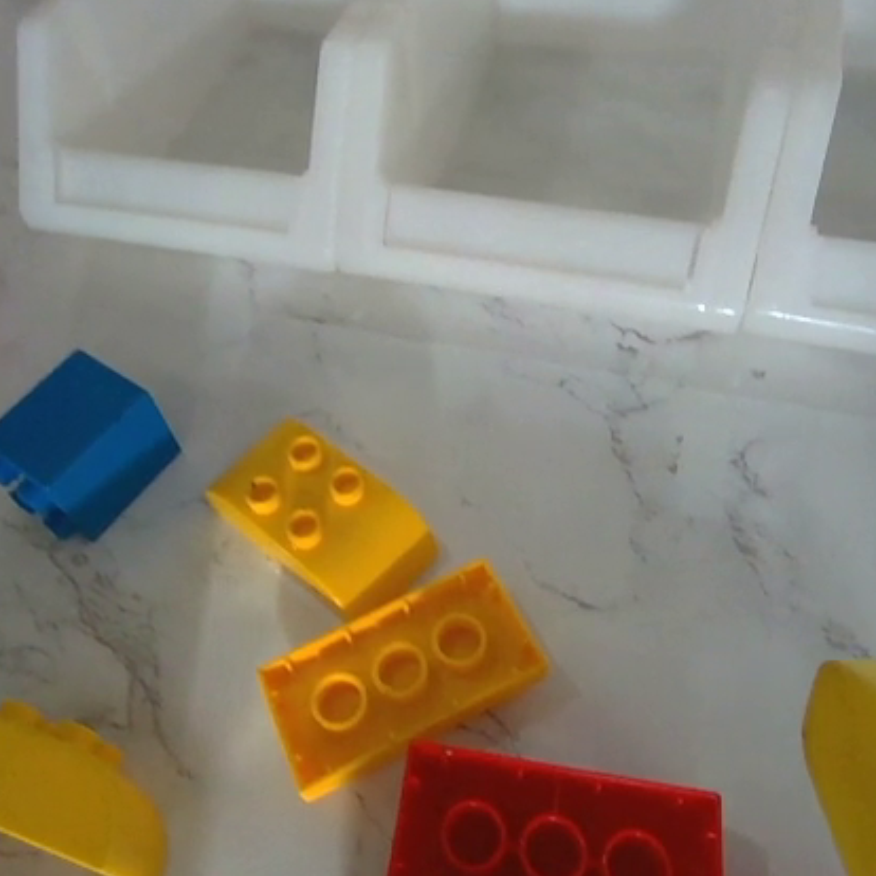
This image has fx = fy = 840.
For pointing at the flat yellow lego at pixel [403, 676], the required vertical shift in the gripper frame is down.
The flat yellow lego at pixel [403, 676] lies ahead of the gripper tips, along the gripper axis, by 8.3 cm.
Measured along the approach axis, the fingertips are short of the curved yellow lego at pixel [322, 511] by 11.6 cm.
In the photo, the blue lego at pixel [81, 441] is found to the left of the gripper.
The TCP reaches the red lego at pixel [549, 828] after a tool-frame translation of 3.1 cm right, 8.2 cm down and 4.6 cm forward.
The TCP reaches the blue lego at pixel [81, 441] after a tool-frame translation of 8.7 cm left, 3.9 cm down and 12.9 cm forward.
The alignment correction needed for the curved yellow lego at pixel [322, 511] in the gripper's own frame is 2.0 cm left and 5.2 cm down.
